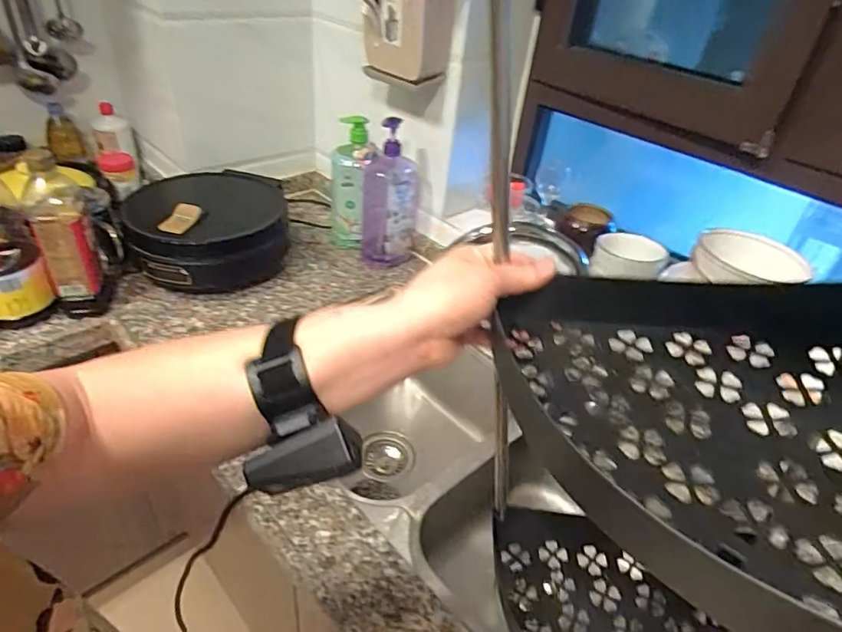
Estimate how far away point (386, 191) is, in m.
0.999
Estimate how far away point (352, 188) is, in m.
1.054
